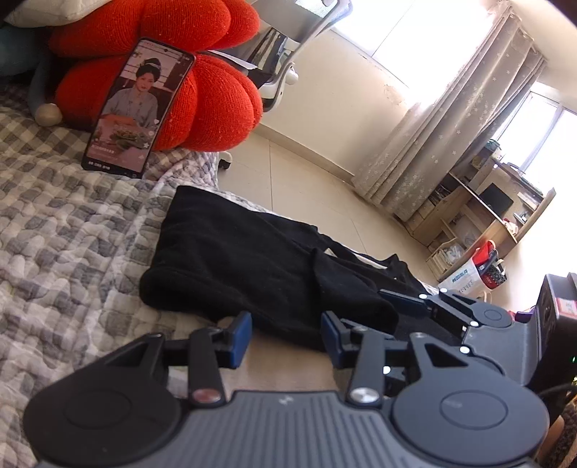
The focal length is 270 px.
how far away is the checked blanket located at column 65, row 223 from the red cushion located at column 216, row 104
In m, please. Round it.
0.2 m
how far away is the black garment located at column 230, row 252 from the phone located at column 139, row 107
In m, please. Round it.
0.2 m
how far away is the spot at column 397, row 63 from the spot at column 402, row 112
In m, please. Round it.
0.5 m
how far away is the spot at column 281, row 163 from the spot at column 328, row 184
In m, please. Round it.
0.4 m
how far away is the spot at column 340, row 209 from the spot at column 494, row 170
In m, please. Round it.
1.8 m
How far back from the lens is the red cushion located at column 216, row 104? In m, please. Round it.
0.3 m
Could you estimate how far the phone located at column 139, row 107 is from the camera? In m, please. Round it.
0.2 m
